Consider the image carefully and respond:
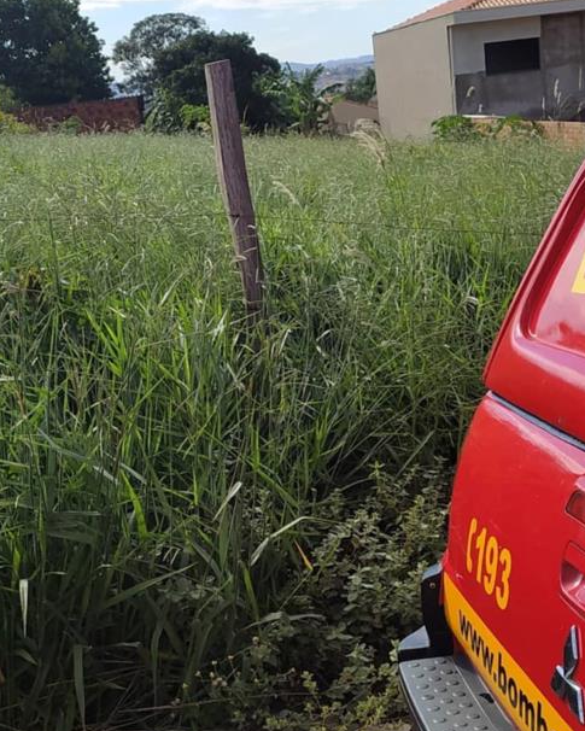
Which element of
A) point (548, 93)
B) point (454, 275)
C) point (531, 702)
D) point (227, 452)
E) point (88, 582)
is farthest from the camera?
point (548, 93)

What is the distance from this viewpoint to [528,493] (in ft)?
5.75

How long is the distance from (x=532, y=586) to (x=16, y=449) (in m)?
1.65

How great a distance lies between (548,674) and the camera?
5.29 feet

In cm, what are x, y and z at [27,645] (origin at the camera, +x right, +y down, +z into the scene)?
(-73, 78, 264)

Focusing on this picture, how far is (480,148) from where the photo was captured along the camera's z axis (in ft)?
26.4

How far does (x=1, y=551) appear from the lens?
2656 mm

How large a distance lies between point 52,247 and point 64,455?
163 cm

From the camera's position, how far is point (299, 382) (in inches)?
139

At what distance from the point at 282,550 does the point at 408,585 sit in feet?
1.33

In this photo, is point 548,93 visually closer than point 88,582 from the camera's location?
No

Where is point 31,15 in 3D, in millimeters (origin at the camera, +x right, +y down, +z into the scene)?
(-16957, -22805, 61081)

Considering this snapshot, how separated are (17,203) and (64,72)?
56.7 m

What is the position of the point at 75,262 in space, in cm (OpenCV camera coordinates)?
(-96, -46, 418)

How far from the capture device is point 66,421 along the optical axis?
3.02m

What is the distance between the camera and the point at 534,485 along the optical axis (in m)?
1.74

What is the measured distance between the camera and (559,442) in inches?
68.7

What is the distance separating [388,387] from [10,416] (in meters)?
1.48

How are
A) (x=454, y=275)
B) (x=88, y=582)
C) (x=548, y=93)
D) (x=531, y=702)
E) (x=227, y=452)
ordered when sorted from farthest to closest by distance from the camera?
(x=548, y=93) > (x=454, y=275) > (x=227, y=452) > (x=88, y=582) > (x=531, y=702)

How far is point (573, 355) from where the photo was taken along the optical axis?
182cm

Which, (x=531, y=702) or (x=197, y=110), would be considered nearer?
(x=531, y=702)

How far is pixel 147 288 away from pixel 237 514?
4.48 ft

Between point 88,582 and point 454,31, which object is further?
point 454,31
